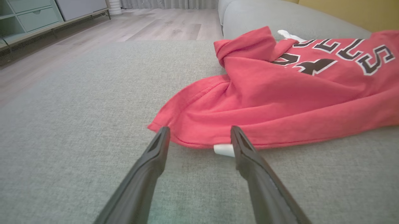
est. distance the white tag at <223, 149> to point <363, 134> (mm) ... 140
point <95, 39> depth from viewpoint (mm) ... 1583
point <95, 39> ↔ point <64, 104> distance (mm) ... 1880
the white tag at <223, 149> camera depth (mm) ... 120
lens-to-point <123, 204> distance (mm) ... 56
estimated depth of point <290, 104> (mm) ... 147
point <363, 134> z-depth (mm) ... 139
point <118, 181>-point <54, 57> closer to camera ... point <118, 181>
